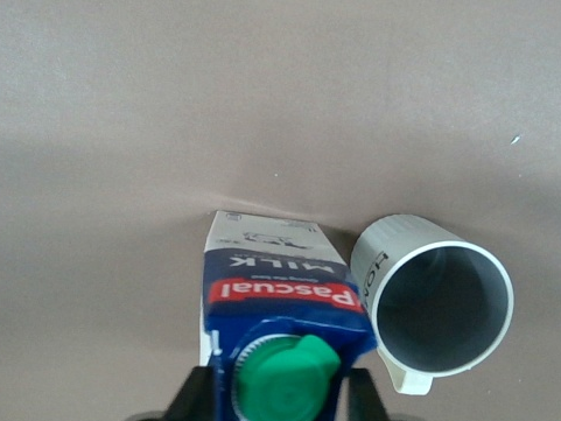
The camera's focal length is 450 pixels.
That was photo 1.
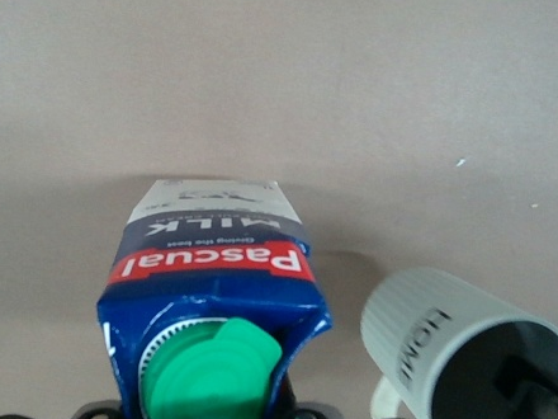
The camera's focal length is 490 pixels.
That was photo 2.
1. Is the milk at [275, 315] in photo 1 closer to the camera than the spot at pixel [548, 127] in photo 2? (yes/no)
Yes.
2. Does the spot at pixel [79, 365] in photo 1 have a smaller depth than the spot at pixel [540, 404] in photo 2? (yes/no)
No.
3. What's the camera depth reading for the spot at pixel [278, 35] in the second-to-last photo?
31.2 centimeters.
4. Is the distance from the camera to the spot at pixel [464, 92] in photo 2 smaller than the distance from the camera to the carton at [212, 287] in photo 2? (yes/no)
No.
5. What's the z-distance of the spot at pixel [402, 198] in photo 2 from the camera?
37.2 centimeters.
